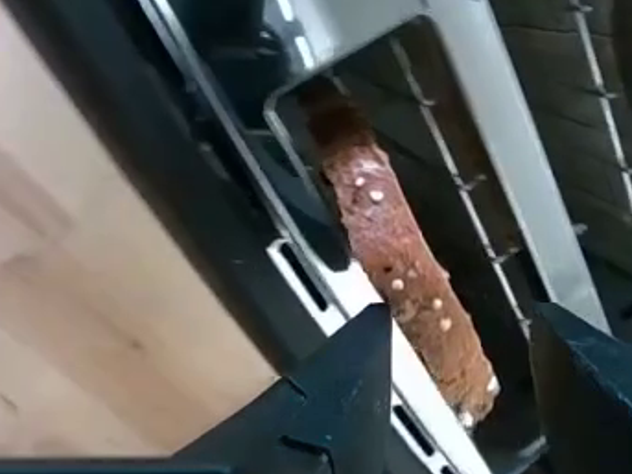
Quick one: depth of the spot at (280, 290)? Round it. The spot at (280, 290) sits about 5 inches away.
Check: the spot at (39, 425) nearer than 9.3 inches to camera? Write 1 for yes and 0 for no. 0
How far do you reckon the spot at (50, 122) is from the spot at (87, 277)? Round it. I get 3 inches.
For my depth test, please say which of the spot at (299, 30) and the spot at (87, 277) is the farther object. The spot at (87, 277).
How far apart are the spot at (280, 290) and the spot at (299, 30) in real space, point to point? Round it. The distance is about 2 inches.
Is the spot at (13, 211) less than 20 inches out from the lens? Write 1 for yes and 0 for no. 1
